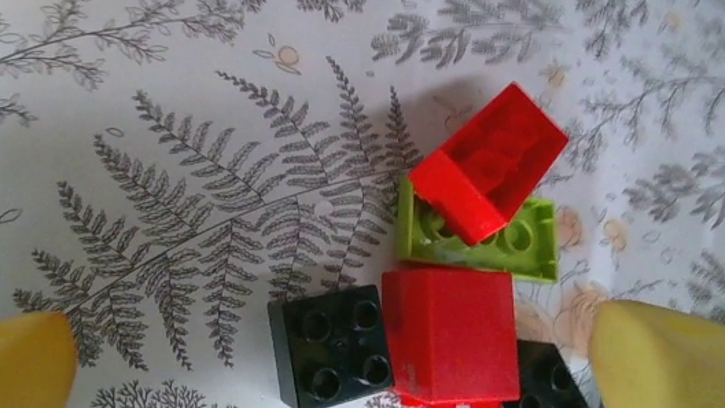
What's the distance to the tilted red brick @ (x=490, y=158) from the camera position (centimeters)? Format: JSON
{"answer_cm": 18.0}

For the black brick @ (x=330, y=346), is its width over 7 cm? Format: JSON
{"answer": false}

